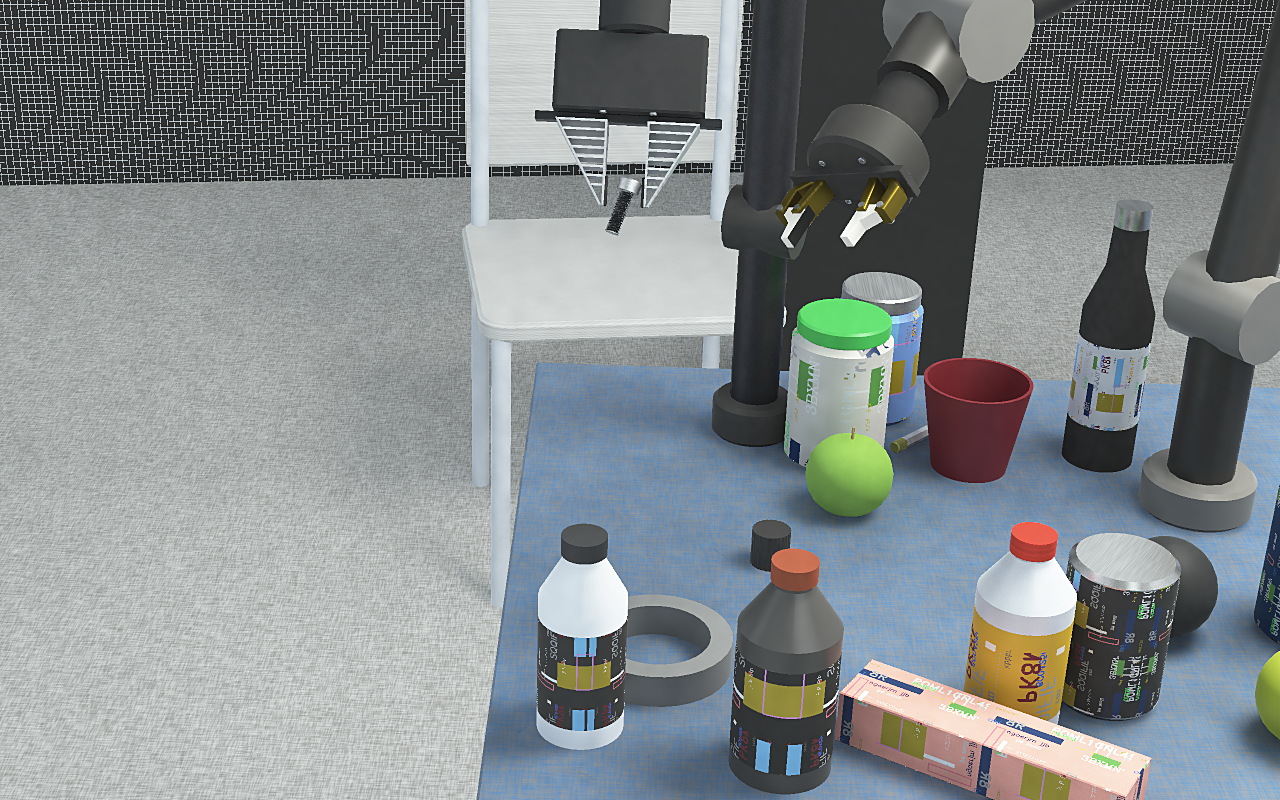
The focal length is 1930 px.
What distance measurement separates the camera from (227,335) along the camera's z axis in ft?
12.219

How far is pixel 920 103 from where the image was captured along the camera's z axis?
1.263 meters

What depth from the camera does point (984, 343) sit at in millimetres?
3813

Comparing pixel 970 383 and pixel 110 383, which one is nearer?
pixel 970 383

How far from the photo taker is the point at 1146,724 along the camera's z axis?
51.79 inches

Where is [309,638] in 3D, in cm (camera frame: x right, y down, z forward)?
(-47.5, 34.3, 277.4)

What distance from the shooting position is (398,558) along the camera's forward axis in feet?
9.796

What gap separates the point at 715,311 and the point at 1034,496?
116.3 centimetres

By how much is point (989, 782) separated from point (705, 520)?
0.393 meters

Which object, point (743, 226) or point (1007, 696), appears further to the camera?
point (743, 226)

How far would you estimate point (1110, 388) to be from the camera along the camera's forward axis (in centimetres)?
161.8

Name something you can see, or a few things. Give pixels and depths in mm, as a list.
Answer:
- bottle (786, 680): 1195 mm

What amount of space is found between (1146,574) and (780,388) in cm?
48.7

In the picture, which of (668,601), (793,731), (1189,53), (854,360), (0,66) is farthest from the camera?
(1189,53)

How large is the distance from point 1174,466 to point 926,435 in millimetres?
220

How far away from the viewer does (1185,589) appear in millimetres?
1372

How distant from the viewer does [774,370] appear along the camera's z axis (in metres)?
1.661

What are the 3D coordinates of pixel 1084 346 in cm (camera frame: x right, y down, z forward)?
(37.3, -4.5, 162.0)
